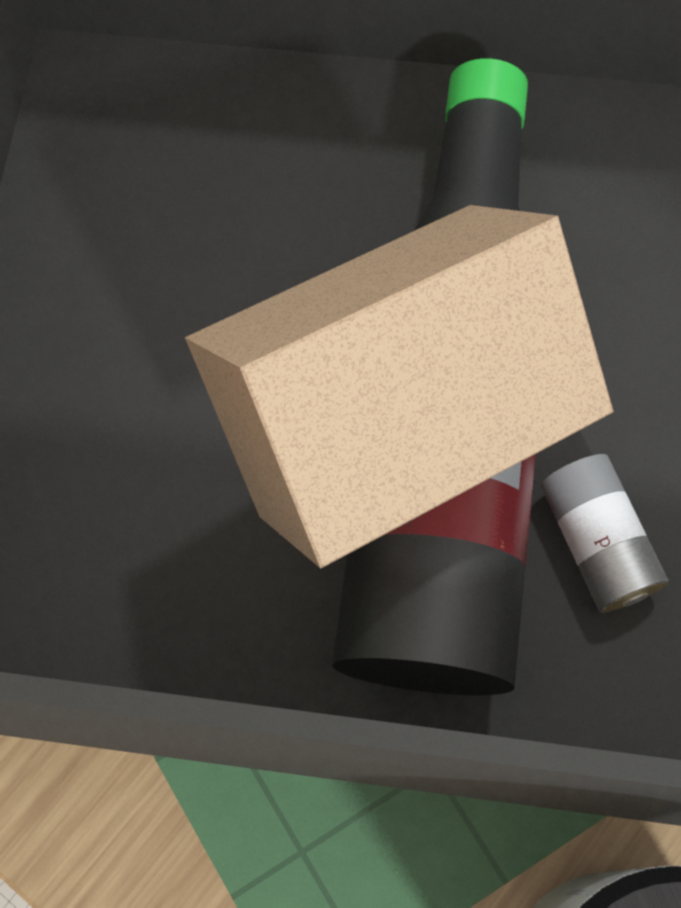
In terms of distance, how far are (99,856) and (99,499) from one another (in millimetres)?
127

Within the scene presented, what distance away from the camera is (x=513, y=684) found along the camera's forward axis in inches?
15.95

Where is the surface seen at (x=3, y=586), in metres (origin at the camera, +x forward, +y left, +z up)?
(0.459, 0.123, -0.048)

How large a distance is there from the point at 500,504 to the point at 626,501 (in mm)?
58

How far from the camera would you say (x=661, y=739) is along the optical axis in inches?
17.06

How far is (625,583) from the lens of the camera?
42.6 cm

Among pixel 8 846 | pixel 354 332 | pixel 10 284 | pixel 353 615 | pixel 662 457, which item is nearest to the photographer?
pixel 354 332

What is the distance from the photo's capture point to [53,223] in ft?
1.668

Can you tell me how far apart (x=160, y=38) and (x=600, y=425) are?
0.815 ft

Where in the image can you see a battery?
[604, 533]

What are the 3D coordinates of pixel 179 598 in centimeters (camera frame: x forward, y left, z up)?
(45.6, 5.8, -5.2)

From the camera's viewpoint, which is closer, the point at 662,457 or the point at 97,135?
the point at 662,457

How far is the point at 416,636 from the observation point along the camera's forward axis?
38.8 cm

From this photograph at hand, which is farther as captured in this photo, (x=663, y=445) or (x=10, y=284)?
(x=10, y=284)

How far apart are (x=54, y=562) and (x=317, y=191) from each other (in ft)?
0.591

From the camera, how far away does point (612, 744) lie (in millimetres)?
433

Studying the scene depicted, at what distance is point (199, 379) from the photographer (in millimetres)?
484

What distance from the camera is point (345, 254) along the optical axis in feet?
1.638
